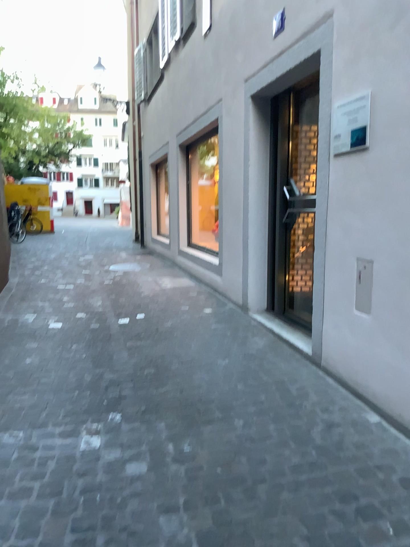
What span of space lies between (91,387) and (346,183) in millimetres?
2048

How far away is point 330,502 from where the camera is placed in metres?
1.84

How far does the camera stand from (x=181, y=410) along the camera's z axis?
2641mm

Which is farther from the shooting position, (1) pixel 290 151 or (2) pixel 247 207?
(2) pixel 247 207

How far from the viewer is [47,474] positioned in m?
2.06

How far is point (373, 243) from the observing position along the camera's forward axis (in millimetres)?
2467

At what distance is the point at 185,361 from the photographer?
11.2 ft

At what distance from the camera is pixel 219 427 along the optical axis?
2.44 m

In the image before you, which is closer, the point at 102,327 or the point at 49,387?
the point at 49,387

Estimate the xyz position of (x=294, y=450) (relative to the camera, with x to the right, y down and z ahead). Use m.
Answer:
(0.44, 0.89, 2.21)

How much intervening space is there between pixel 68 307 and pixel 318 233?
310 cm

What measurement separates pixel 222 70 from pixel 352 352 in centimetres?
332

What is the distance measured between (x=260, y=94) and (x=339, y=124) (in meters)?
1.57

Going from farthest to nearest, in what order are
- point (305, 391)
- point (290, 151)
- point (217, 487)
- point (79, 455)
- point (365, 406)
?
point (290, 151)
point (305, 391)
point (365, 406)
point (79, 455)
point (217, 487)

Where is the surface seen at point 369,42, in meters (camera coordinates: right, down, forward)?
(0.88, -1.19, 2.42)

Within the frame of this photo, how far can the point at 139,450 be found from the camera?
2.24 meters

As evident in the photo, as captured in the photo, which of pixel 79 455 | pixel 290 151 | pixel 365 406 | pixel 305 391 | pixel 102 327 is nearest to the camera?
pixel 79 455

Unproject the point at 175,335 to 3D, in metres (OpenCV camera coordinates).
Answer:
(-0.26, 0.60, 4.03)

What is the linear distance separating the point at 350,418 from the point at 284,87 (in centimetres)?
262

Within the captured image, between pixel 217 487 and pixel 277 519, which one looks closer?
pixel 277 519

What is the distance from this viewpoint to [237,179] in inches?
177

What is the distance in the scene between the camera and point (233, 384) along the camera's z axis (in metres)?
2.96

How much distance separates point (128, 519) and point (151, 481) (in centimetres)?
24
